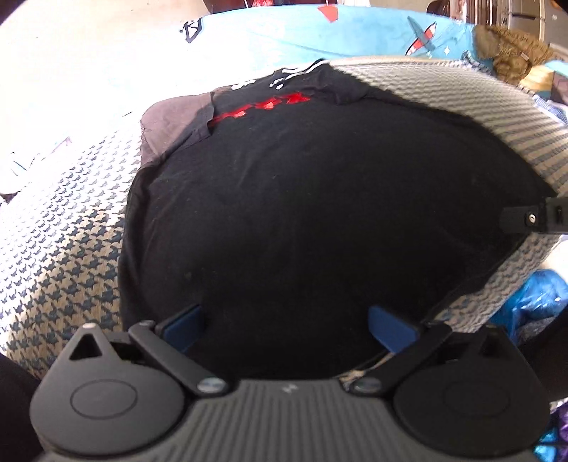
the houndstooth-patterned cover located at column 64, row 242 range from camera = 220 mm
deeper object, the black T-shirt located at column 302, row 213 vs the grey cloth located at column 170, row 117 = The grey cloth
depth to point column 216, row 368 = 133 mm
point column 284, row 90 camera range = 380 mm
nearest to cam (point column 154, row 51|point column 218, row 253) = Point column 218, row 253
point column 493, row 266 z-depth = 154 mm
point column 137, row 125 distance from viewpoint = 396 mm
